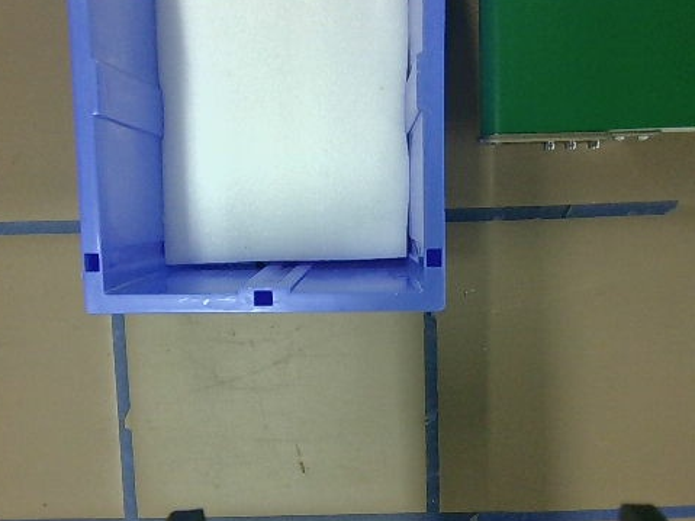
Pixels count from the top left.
* **the point at (x=106, y=18) or the point at (x=31, y=373) in front:** point at (x=106, y=18)
* **camera range to the green conveyor belt (inches):** 16.3
* **the point at (x=408, y=450) distance from viewpoint (inches):** 20.4
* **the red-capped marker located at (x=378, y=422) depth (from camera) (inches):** red-capped marker not found
* **blue plastic bin position in the image:** (x=257, y=124)
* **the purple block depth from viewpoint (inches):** no purple block in view
